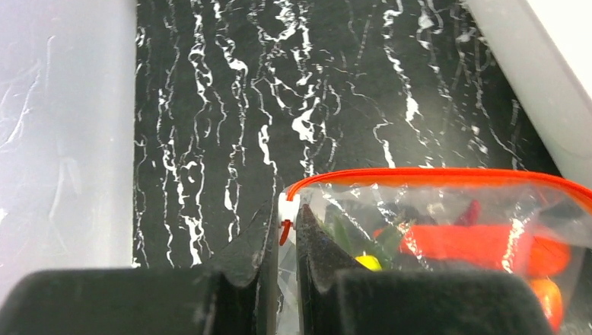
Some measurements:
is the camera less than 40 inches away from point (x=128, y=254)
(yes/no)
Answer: Yes
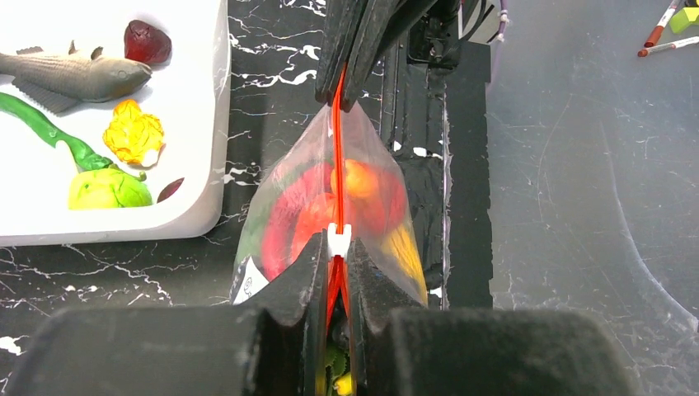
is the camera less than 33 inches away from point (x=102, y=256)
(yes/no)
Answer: Yes
